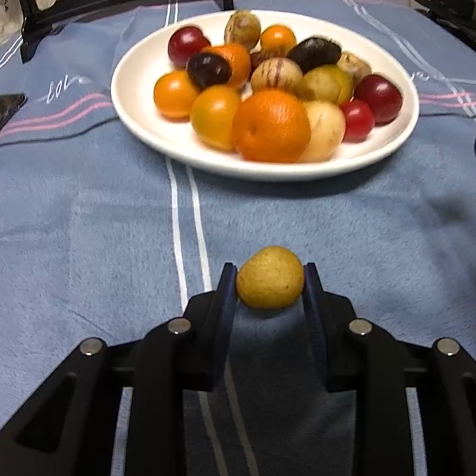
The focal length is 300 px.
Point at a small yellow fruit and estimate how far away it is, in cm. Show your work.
Pixel: (270, 276)
Endpoints: (237, 278), (304, 278)
Span in pixels = 304 - 237 = 67 px
True span ≈ 2.6 cm
Depth = focal length * true span / span in pixels = 300 * 2.6 / 67 = 11.6 cm
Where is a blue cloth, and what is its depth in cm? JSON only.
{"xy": [52, 237], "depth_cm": 14.7}
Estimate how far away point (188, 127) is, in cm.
20.5
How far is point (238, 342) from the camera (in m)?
0.13
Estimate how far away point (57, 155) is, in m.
0.19
